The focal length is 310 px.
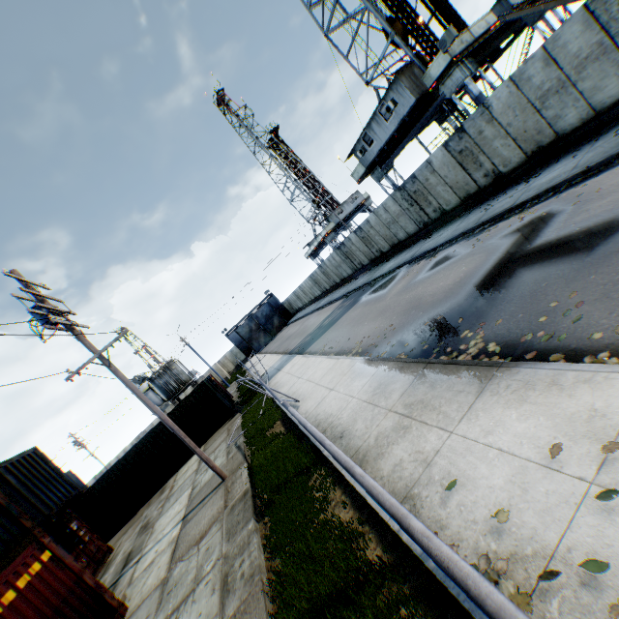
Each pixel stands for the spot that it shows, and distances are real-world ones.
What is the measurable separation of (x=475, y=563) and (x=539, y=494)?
90 cm

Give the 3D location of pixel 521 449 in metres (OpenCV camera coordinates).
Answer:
(2.42, 1.60, 3.54)

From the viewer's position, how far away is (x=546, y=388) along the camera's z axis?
3.93 m

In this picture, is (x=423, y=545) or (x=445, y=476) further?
(x=445, y=476)

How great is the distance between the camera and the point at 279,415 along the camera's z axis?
513 inches

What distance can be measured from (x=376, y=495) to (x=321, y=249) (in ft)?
187

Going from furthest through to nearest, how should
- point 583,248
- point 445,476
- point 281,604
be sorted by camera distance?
point 583,248 > point 281,604 > point 445,476

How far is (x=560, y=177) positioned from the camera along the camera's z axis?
971 cm

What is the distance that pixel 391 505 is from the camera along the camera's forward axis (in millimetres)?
1241

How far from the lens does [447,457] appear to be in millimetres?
4238

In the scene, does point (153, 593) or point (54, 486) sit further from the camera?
point (54, 486)

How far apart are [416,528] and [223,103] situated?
204ft

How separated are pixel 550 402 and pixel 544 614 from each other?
7.03ft

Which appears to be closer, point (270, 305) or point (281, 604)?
point (281, 604)

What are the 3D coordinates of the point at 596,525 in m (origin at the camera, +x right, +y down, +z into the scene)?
(2.35, 1.77, 2.53)

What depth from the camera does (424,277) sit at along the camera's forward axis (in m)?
13.2

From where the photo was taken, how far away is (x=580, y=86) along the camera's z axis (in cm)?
992

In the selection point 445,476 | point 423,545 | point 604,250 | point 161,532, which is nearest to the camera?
point 423,545

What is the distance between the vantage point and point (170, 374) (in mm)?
28484

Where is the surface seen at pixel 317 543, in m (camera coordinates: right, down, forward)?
(0.13, 3.81, 5.04)

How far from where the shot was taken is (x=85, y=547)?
13953 mm

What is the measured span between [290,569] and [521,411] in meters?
4.19

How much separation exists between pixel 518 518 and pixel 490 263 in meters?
7.58
